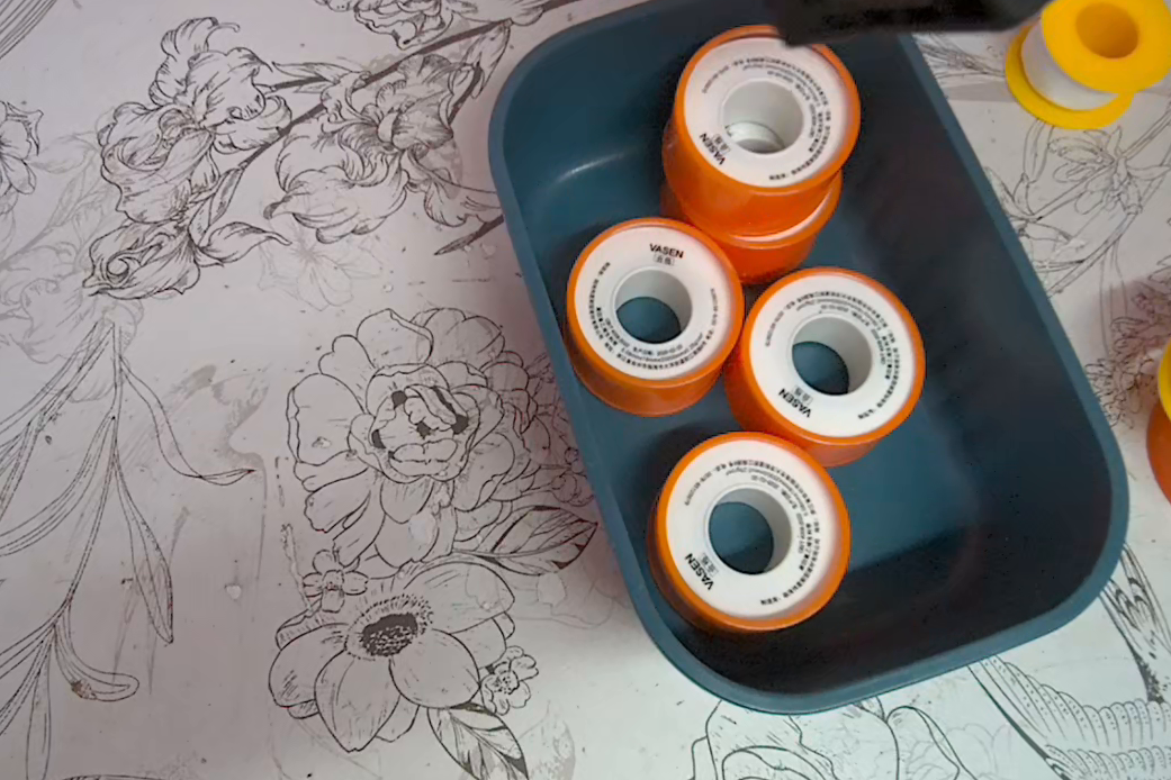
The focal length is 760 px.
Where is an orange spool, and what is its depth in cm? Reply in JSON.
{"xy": [765, 107], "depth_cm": 30.4}
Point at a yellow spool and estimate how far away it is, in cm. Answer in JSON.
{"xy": [1109, 36], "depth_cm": 33.8}
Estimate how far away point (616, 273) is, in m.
0.312
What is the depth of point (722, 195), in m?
0.292
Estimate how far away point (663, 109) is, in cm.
33.1
